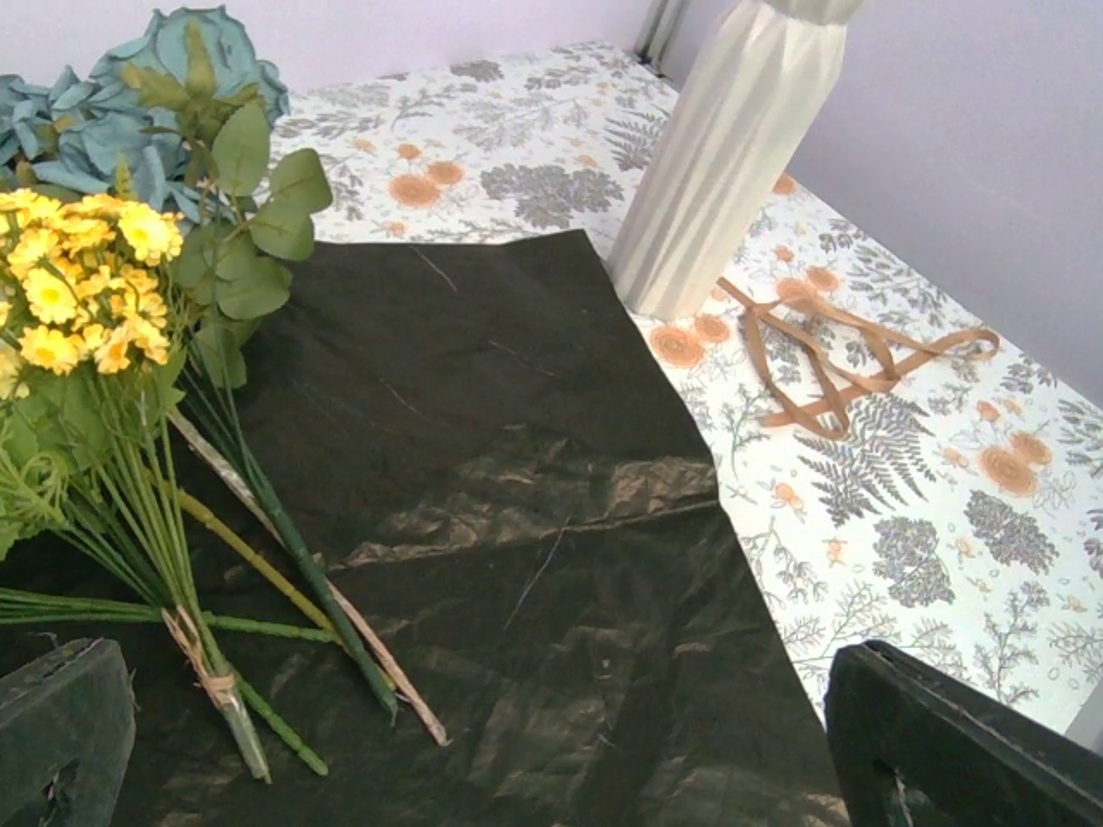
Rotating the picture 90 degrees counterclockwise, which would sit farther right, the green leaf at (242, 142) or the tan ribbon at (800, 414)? the tan ribbon
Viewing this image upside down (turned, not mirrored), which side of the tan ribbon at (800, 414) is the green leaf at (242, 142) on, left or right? right
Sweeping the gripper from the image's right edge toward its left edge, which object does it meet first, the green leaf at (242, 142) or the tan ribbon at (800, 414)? the tan ribbon
